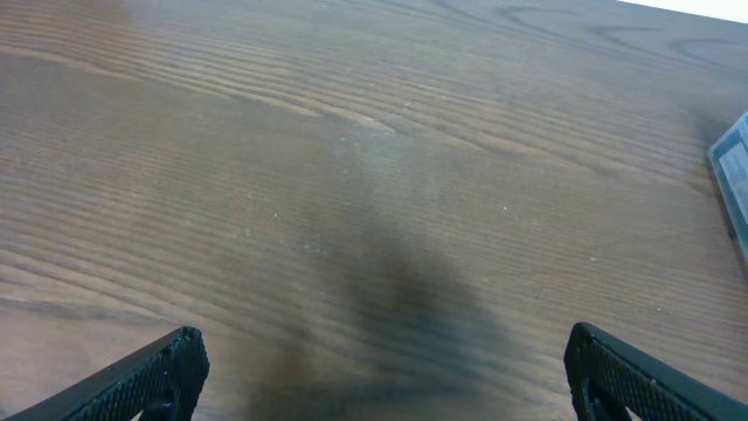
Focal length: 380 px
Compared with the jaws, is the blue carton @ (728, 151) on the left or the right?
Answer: right
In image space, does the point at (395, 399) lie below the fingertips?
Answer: yes
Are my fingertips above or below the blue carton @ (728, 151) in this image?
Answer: below
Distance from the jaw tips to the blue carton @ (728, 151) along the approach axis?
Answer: 221 mm
